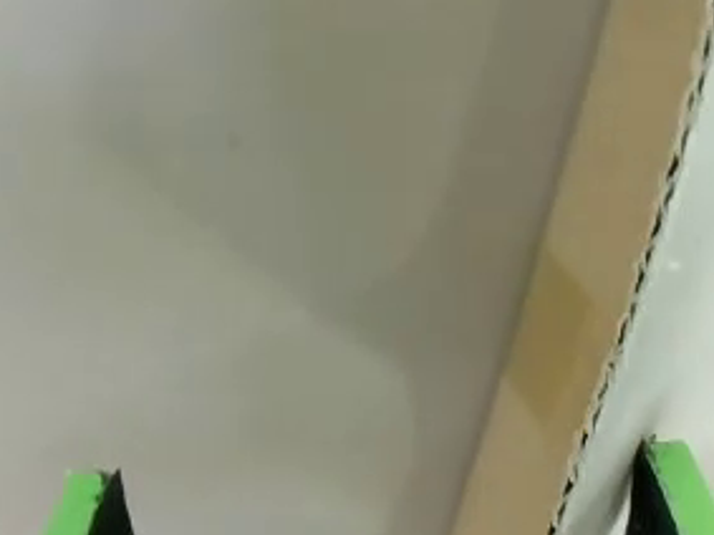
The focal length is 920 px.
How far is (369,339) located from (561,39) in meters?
0.12

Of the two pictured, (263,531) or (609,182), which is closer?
(609,182)

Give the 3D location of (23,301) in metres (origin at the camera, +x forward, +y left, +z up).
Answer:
(0.276, 0.105, -0.012)

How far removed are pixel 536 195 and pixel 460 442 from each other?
0.314ft

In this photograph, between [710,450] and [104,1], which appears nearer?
[104,1]

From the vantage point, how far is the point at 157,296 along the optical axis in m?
0.28

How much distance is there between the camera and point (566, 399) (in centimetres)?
26.3

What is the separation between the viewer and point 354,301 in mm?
299

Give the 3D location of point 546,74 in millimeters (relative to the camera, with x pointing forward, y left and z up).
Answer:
(284, -61, 61)

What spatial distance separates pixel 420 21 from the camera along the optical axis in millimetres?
269

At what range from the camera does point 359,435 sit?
1.051ft

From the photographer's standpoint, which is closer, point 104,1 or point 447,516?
point 104,1

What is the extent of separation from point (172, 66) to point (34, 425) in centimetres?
13.0

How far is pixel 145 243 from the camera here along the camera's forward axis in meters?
0.28

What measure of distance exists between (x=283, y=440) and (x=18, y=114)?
0.14 m

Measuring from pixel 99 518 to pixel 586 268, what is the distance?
180mm

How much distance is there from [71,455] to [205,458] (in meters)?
0.05

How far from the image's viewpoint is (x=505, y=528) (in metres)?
0.30

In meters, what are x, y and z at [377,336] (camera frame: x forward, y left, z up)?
(0.306, -0.007, -0.023)

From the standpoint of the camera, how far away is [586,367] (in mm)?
256

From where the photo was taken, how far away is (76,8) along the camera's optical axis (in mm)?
247
